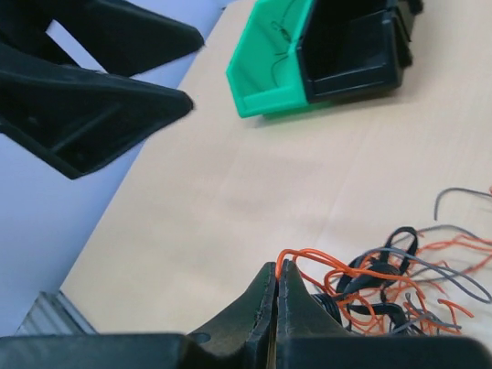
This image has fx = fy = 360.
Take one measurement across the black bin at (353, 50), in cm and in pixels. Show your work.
True size ≈ 13.1 cm
Edges: (297, 51), (409, 51)
Apparent size = 409 - 297 = 112 px
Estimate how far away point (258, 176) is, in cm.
49.6
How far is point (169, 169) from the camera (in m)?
0.639
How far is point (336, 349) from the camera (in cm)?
3.3
